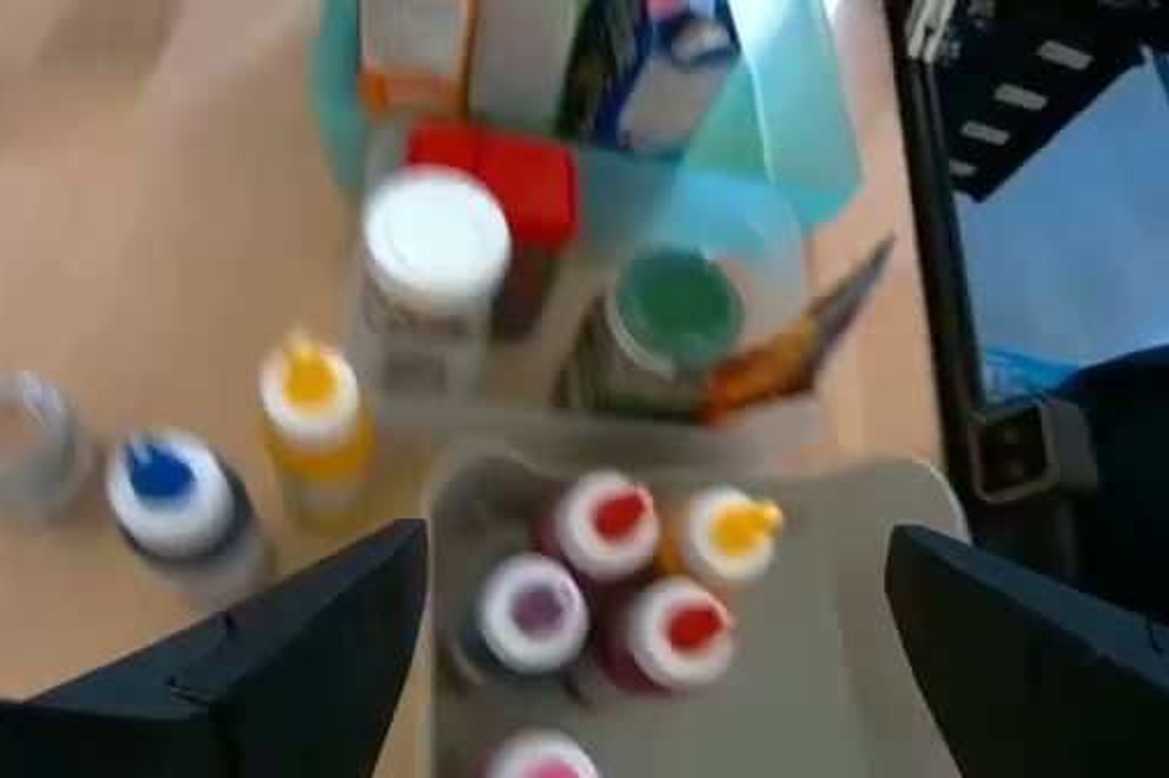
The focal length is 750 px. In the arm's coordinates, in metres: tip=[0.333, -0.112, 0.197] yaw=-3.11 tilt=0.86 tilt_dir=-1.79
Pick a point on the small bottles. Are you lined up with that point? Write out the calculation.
Small bottles: at (672, 635)
Going straight down, the gripper lands at: (512, 671)
Gap right in the picture ≈ 0.044 m
Gap up in the picture ≈ 0.011 m
Picture right, in the arm's axes = (cos(yaw), sin(yaw)) = (cos(-3.11), sin(-3.11)) = (-1.000, -0.032)
Picture up, in the arm's axes = (-sin(yaw), cos(yaw)) = (0.032, -1.000)
Move = gap right × picture right + gap up × picture up = 0.044 × (-1.000, -0.032) + 0.011 × (0.032, -1.000) = (-0.044, -0.012) m
New position = tip + move = (0.333, -0.112) + (-0.044, -0.012) = (0.289, -0.124) m
Distance to move = √((-0.044)² + (-0.012)²) = 0.046 m
Lined up (within 0.02 m)? 0.046 ≥ 0.02, so no
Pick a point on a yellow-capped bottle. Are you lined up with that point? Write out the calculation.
Yellow-capped bottle: at (311, 415)
Going straight down, the gripper lands at: (512, 671)
Gap right in the picture ≈ -0.063 m
Gap up in the picture ≈ 0.066 m
Picture right, in the arm's axes = (cos(yaw), sin(yaw)) = (cos(-3.11), sin(-3.11)) = (-1.000, -0.032)
Picture up, in the arm's axes = (-sin(yaw), cos(yaw)) = (0.032, -1.000)
Move = gap right × picture right + gap up × picture up = -0.063 × (-1.000, -0.032) + 0.066 × (0.032, -1.000) = (0.065, -0.064) m
New position = tip + move = (0.333, -0.112) + (0.065, -0.064) = (0.398, -0.176) m
Distance to move = √(0.065² + (-0.064)²) = 0.091 m
Lined up (within 0.02 m)? 0.091 ≥ 0.02, so no
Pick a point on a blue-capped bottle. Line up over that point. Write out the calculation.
Blue-capped bottle: at (174, 496)
Going straight down, the gripper lands at: (512, 671)
Gap right in the picture ≈ -0.093 m
Gap up in the picture ≈ 0.038 m
Picture right, in the arm's axes = (cos(yaw), sin(yaw)) = (cos(-3.11), sin(-3.11)) = (-1.000, -0.032)
Picture up, in the arm's axes = (-sin(yaw), cos(yaw)) = (0.032, -1.000)
Move = gap right × picture right + gap up × picture up = -0.093 × (-1.000, -0.032) + 0.038 × (0.032, -1.000) = (0.094, -0.035) m
New position = tip + move = (0.333, -0.112) + (0.094, -0.035) = (0.427, -0.147) m
Distance to move = √(0.094² + (-0.035)²) = 0.100 m
Already lined up (within 0.02 m)? 0.100 ≥ 0.02, so no
